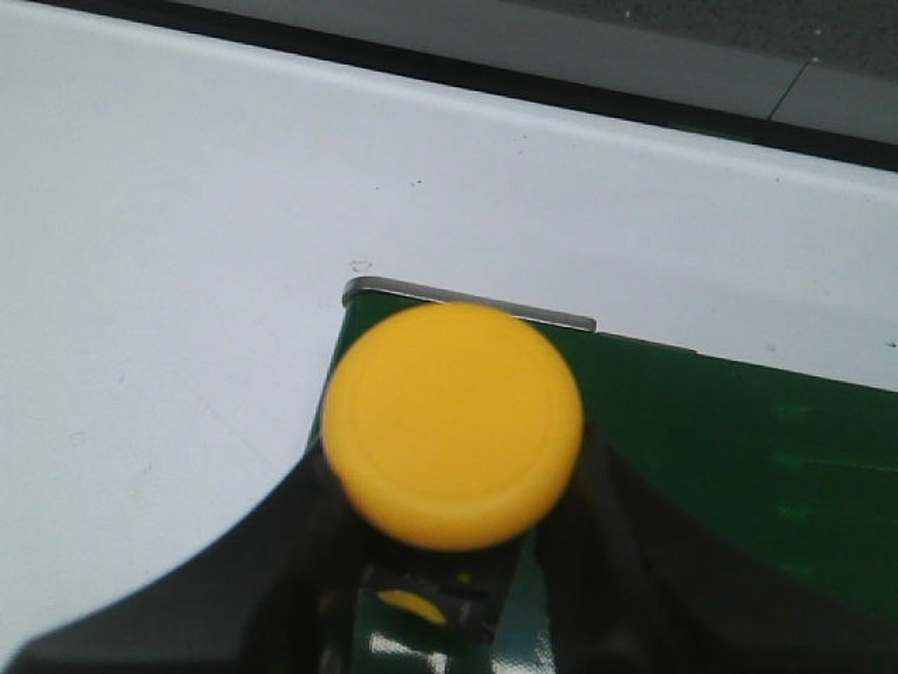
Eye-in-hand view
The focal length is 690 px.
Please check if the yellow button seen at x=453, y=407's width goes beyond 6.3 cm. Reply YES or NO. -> NO
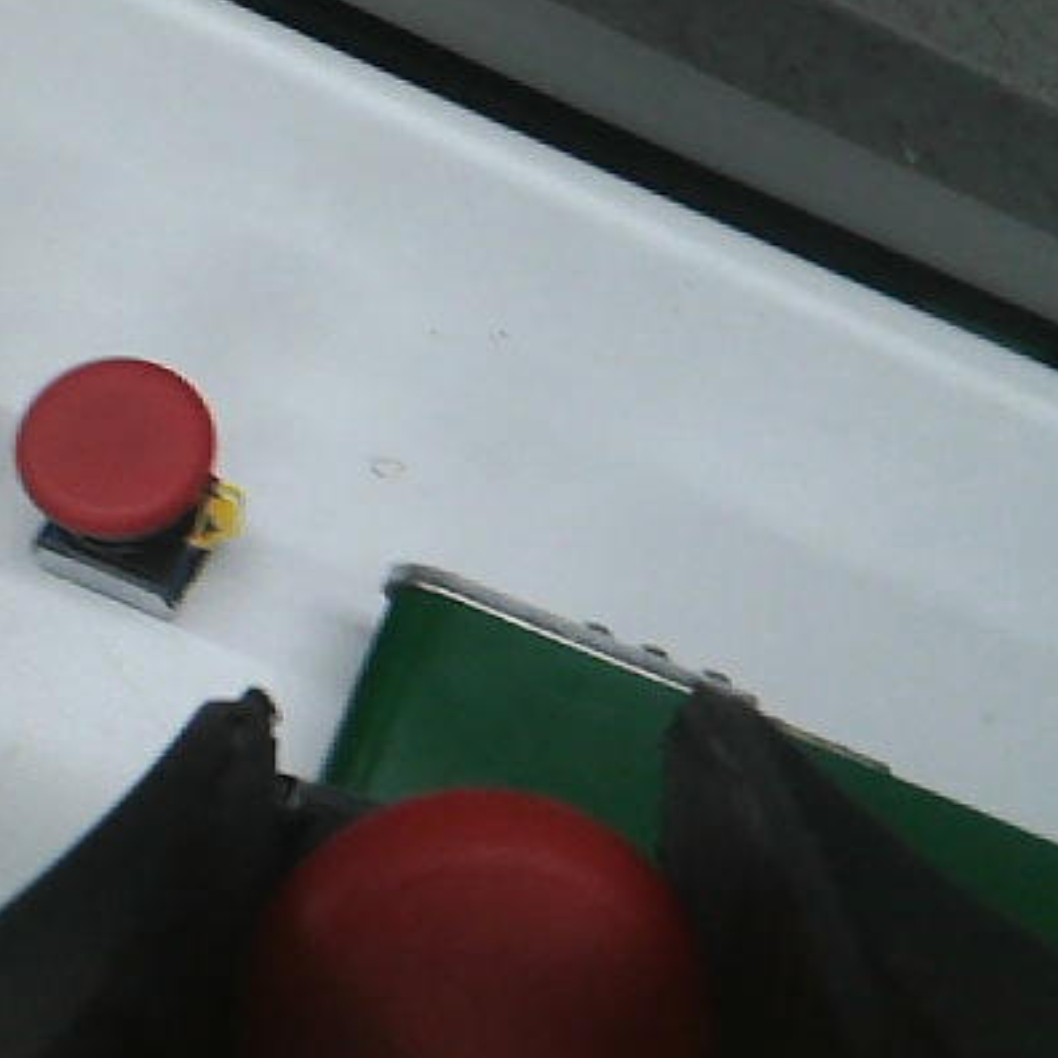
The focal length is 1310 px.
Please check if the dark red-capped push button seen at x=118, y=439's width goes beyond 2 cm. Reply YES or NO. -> YES
